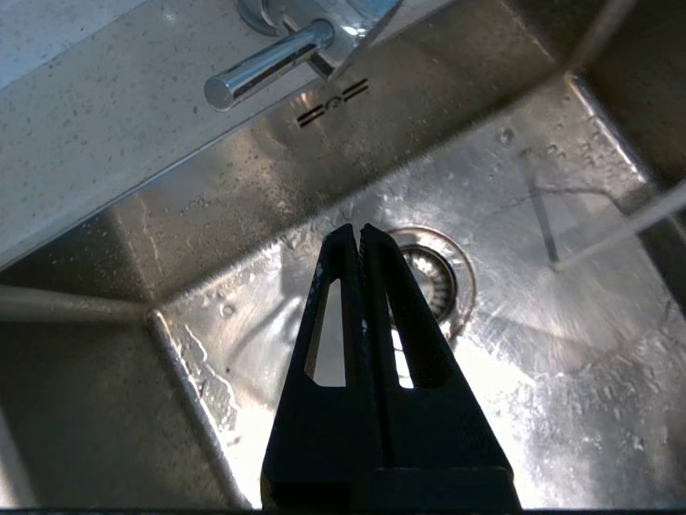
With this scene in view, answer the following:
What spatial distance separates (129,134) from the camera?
26.0 centimetres

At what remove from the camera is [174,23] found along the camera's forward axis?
0.267m

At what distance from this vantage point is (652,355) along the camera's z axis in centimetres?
43.5

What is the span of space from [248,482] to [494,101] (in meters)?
0.424

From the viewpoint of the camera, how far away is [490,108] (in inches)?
17.69

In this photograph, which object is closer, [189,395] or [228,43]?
[228,43]

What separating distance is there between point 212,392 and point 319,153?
257 millimetres

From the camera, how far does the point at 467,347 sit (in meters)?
0.449

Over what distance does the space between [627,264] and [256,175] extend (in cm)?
35.6

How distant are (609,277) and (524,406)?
0.478ft

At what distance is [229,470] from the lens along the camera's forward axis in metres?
0.435

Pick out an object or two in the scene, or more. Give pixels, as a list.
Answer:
- lever [268,64]

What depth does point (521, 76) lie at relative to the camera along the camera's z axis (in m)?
0.421

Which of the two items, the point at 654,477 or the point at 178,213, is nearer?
the point at 178,213

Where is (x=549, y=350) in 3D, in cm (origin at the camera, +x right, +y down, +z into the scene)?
(19.2, 8.8, 44.5)

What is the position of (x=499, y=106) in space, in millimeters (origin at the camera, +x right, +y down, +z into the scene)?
(149, -144, 457)

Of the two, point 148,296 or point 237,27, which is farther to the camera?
point 148,296

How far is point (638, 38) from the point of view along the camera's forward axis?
37.3cm
